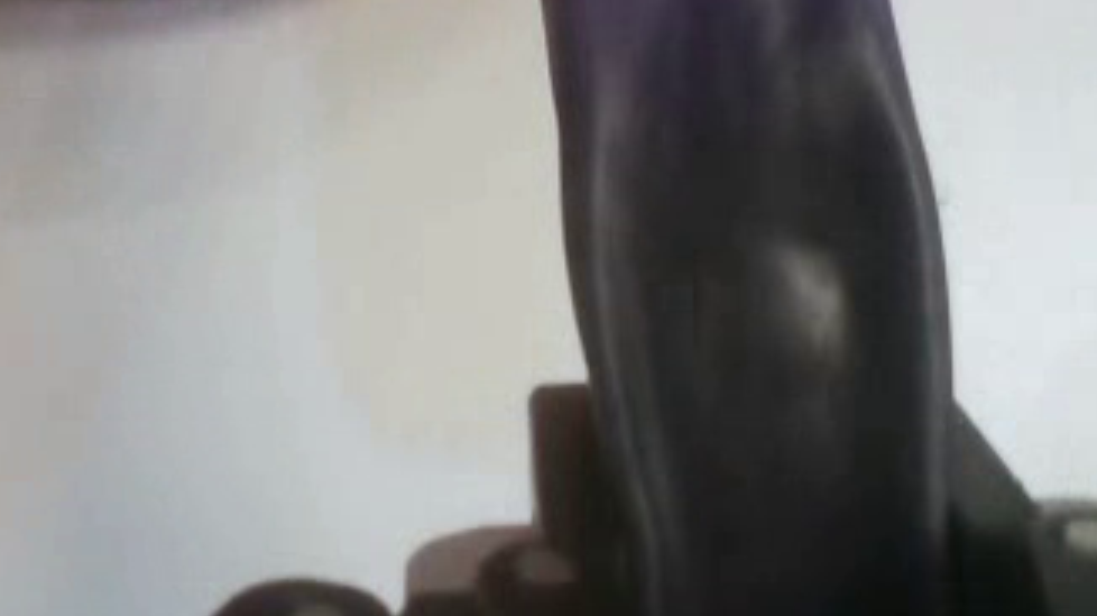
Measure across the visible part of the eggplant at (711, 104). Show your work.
Real span ≈ 2.5 cm
Opposite edges: (559, 121), (907, 84)
Apparent span = √((907 - 559)² + (121 - 84)²) = 350 px
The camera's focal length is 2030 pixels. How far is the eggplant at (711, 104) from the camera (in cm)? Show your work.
Distance = focal length · real span / apparent span = 2030 · 2.5 / 350 = 14.5 cm
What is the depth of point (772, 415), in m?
0.146
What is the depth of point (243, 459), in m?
0.342
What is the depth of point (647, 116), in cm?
14.9
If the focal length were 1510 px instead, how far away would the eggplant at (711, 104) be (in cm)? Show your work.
Distance = focal length · real span / apparent span = 1510 · 2.5 / 350 = 10.8 cm
